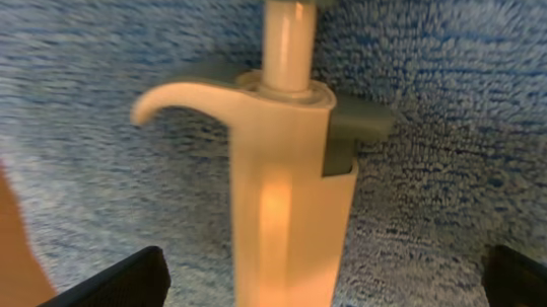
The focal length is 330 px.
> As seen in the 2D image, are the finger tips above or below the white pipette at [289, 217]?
Below
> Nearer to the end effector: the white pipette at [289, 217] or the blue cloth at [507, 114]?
The white pipette
